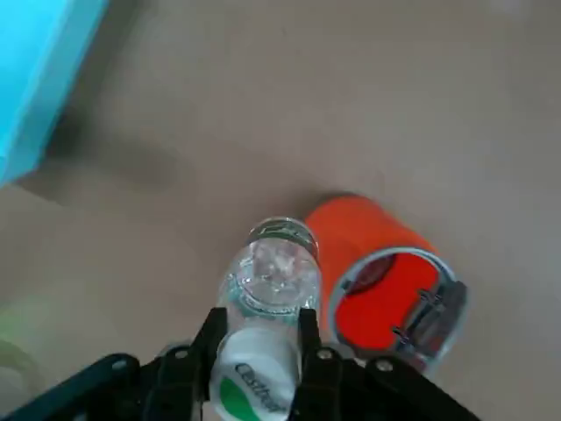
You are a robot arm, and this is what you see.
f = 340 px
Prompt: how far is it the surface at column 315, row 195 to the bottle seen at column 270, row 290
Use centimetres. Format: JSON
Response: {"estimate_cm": 41.0}

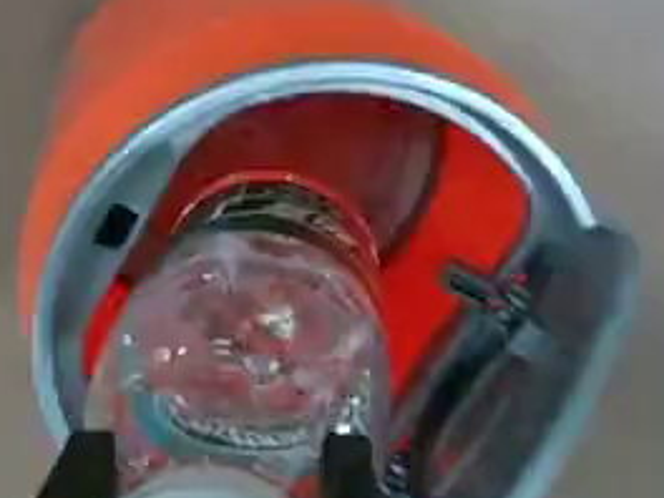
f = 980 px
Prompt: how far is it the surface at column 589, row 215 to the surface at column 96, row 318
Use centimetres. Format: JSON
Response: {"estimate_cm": 13.2}

